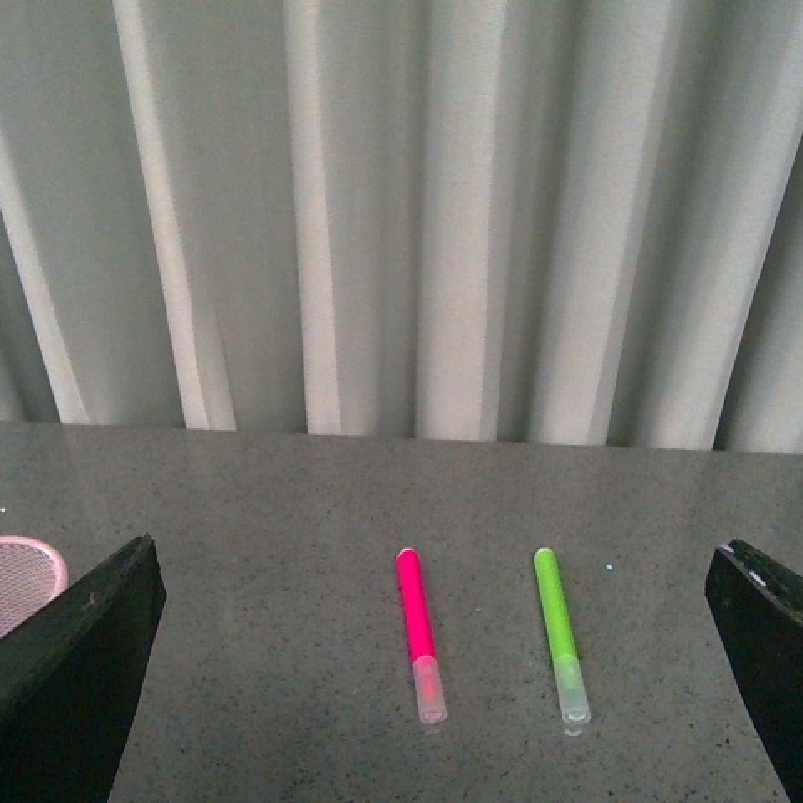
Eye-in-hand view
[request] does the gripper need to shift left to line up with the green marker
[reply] no
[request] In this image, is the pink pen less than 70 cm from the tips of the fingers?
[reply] yes
